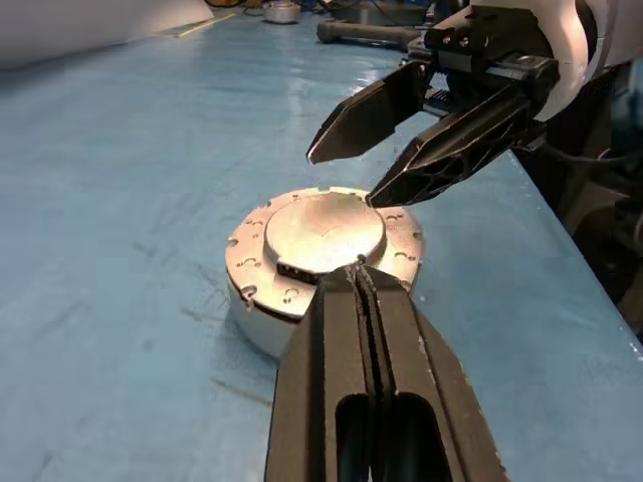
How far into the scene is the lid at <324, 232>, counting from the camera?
About 17.5 cm.
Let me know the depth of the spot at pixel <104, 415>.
About 15.8 cm.
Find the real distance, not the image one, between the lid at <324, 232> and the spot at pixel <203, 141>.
About 25.2 cm.
